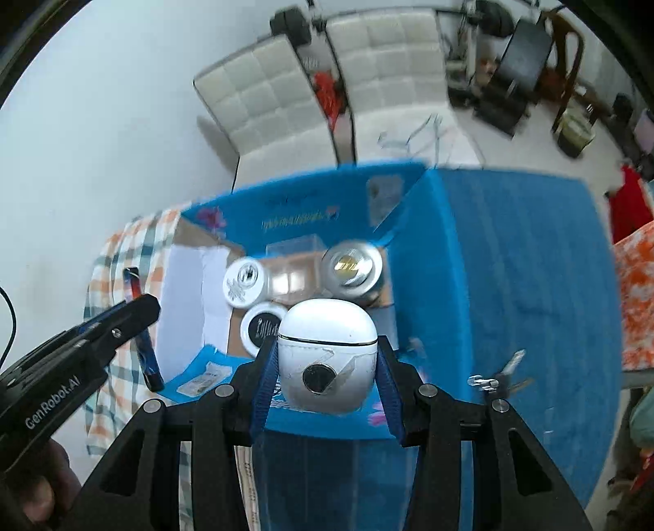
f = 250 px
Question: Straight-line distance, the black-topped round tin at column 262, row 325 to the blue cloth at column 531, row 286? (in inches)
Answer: My estimate is 13.4 inches.

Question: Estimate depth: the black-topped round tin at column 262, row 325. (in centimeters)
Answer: Roughly 28.7 centimeters from the viewpoint.

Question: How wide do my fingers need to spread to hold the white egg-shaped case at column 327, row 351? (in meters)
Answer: 0.041 meters wide.

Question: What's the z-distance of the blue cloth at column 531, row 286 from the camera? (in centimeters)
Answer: Looks like 23.7 centimeters.

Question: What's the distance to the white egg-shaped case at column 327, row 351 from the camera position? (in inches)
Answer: It's roughly 3.7 inches from the lens.

